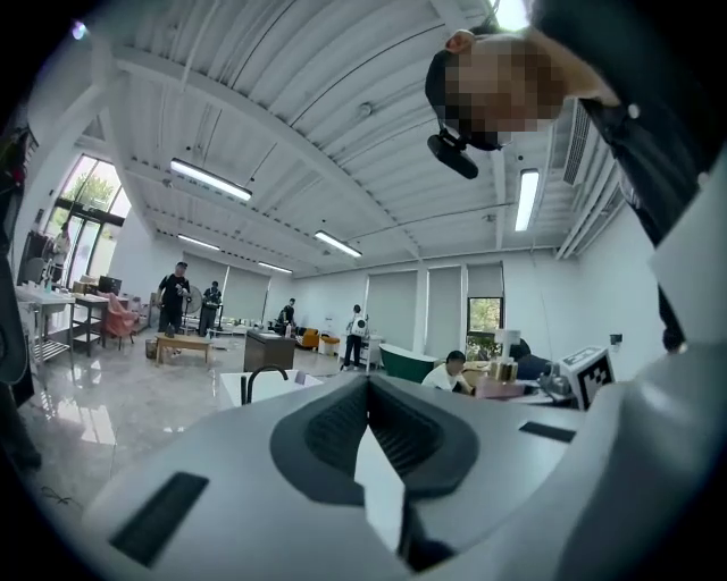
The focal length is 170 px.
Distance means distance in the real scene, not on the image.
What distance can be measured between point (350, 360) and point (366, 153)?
13.177 feet

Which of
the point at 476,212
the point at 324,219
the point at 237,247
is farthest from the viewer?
the point at 237,247

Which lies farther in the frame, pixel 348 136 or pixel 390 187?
pixel 390 187

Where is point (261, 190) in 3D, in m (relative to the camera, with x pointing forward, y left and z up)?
(2.187, 1.569, 1.574)

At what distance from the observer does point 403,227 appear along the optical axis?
9.179 ft

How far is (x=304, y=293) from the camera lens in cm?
563.2

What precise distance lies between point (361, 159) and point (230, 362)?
3977mm

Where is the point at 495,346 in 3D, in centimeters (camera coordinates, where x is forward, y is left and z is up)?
(288.8, -267.9, -111.7)

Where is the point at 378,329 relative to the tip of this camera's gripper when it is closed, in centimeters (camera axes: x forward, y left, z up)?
(427.1, -38.5, -93.5)

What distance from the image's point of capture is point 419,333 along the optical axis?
12.260 ft

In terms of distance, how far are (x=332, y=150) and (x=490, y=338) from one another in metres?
4.145

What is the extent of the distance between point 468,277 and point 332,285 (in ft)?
12.257

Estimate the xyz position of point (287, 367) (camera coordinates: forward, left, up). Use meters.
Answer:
(2.223, 1.083, -1.082)

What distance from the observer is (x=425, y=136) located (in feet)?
4.175

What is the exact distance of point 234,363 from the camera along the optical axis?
2.710m

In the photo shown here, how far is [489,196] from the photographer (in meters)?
1.838

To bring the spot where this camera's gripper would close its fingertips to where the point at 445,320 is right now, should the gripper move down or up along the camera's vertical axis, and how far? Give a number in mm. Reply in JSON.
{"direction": "down", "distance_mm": 578}

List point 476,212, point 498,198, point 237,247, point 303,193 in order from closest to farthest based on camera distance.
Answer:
point 498,198 → point 476,212 → point 303,193 → point 237,247

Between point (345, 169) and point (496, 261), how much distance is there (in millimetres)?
3258

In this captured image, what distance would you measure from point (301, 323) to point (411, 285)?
3.772 m

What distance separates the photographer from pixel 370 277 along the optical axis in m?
4.767

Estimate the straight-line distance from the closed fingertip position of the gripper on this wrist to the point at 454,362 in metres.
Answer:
2.085

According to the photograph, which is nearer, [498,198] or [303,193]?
[498,198]

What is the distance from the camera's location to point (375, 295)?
4.601 metres

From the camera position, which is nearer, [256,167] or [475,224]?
[256,167]

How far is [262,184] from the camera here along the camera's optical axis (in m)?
2.070

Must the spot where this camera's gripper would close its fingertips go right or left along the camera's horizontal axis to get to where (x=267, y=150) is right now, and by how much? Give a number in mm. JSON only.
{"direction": "left", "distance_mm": 1128}
